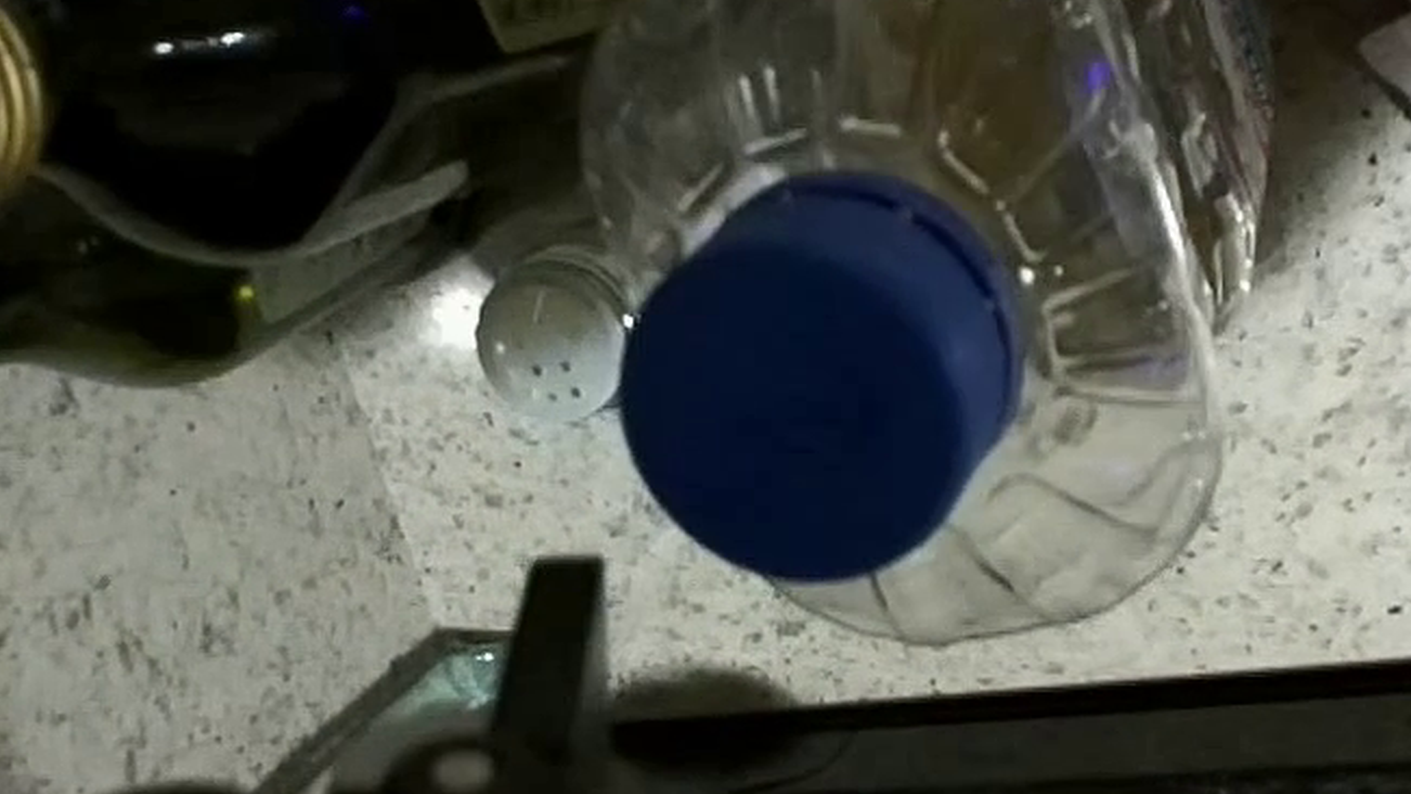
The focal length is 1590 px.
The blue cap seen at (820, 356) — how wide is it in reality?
Approximately 4.6 centimetres.
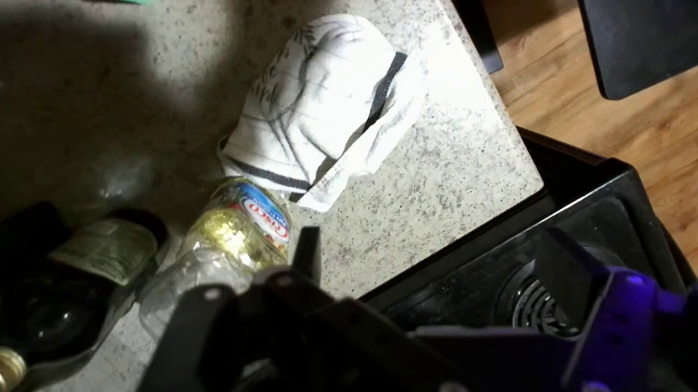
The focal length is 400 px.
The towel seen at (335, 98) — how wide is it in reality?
Approximately 21.3 centimetres.
